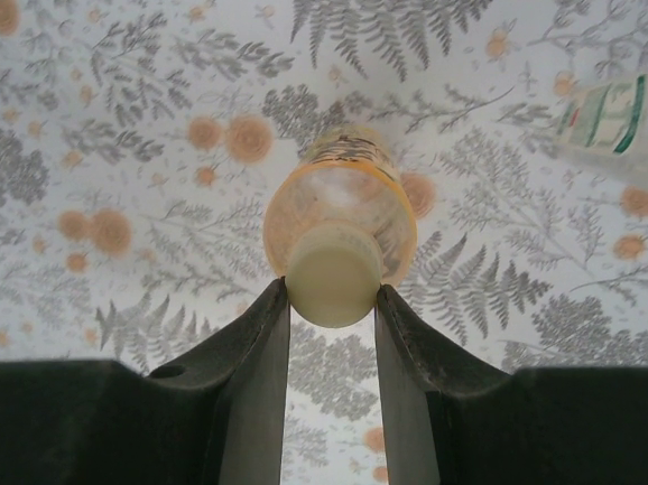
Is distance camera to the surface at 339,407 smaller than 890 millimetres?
Yes.

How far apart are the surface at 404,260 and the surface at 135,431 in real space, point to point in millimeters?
147

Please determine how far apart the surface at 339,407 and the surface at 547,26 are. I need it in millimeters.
370

